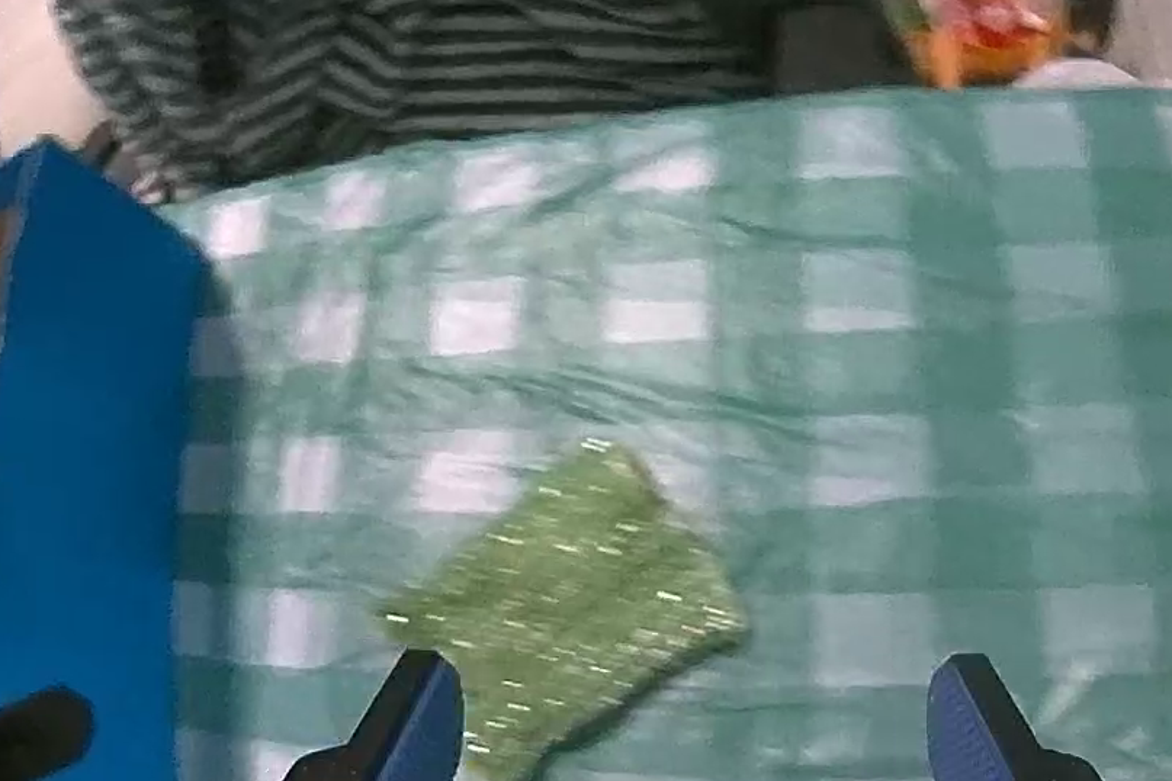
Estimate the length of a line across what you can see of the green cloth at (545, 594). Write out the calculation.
Real span ~ 7.3 cm
Endpoints: (496, 523), (622, 706)
Apparent span = sqrt((622 - 496)**2 + (706 - 523)**2) = 222 px
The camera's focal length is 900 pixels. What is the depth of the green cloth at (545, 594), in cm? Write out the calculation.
Distance = focal length * real span / apparent span = 900 * 7.3 / 222 = 29.6 cm
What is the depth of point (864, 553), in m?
0.28
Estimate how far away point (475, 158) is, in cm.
34.8
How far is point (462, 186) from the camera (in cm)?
34.6
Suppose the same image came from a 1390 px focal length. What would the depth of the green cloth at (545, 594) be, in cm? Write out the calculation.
Distance = focal length * real span / apparent span = 1390 * 7.3 / 222 = 45.7 cm
